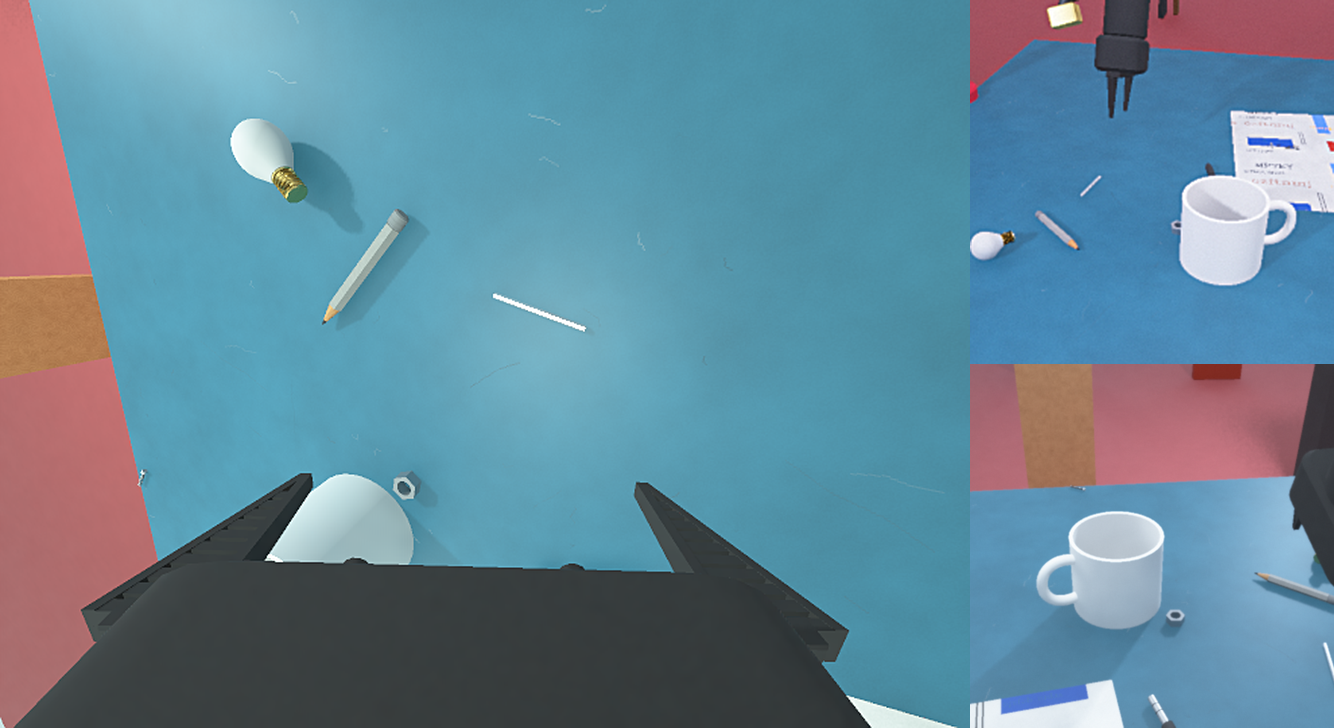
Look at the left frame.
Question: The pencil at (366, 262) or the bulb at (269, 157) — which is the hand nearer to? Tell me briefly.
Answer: The closer one is the pencil.

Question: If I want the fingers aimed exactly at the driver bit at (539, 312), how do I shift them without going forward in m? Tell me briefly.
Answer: The offset is 0.031 m to the right and 0.034 m up.

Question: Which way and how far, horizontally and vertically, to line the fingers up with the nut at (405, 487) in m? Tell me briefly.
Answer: The move is 0.053 m to the left and 0.094 m down.

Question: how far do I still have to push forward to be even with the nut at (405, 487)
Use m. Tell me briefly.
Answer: Around 0.124 m forward.

